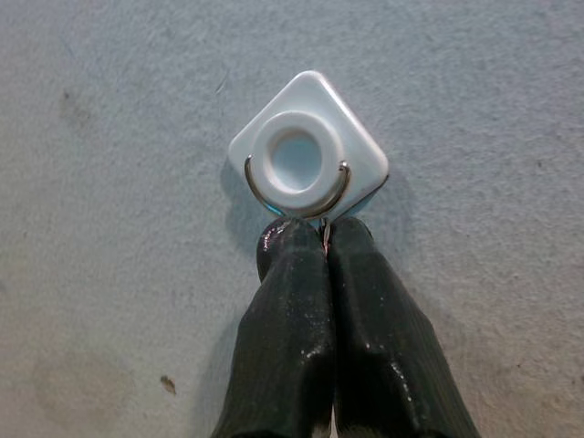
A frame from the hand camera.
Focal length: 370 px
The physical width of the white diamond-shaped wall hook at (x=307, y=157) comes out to 4.0 centimeters.
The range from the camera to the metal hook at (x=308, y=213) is 11.5 centimeters.
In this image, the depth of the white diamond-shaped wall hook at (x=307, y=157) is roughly 11.7 centimeters.
